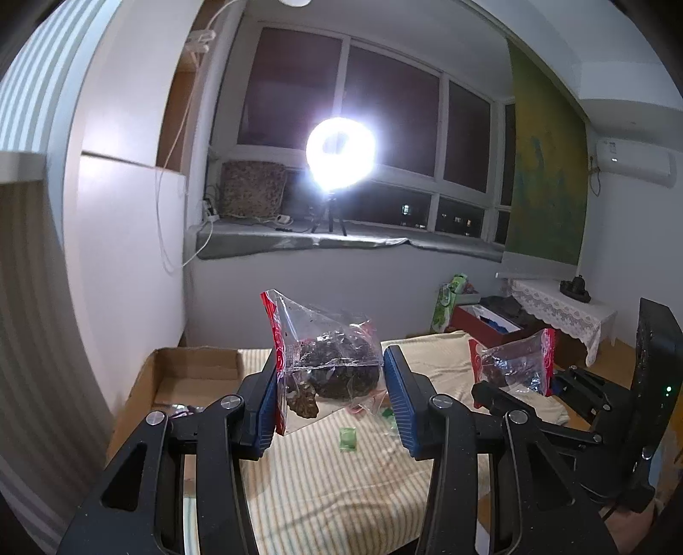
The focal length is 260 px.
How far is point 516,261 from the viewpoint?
1259 millimetres

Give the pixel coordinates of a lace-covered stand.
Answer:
(564, 308)

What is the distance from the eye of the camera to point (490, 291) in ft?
4.251

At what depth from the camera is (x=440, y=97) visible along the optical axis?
1.623m

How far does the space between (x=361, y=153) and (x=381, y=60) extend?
4.087 ft

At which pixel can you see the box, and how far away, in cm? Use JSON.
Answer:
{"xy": [141, 384], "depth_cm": 29.4}

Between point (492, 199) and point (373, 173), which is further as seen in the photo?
point (492, 199)

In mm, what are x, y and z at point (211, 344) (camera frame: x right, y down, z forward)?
(-487, 235, 925)

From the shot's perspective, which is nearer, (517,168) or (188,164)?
(188,164)

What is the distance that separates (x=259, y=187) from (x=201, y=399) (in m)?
1.324

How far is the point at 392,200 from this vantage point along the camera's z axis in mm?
1791

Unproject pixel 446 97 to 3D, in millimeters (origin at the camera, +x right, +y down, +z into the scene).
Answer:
(908, -1542, 1629)

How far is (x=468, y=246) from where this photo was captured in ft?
4.471

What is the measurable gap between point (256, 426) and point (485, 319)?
1181 millimetres

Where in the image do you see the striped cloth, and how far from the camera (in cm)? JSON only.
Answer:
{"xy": [342, 491], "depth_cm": 24.6}

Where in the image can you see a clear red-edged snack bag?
(329, 363)

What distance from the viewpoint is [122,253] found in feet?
1.115

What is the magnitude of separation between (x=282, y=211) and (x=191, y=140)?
835 millimetres

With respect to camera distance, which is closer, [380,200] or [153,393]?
[153,393]

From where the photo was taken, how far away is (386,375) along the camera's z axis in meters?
0.105

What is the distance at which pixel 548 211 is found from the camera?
50.04 inches
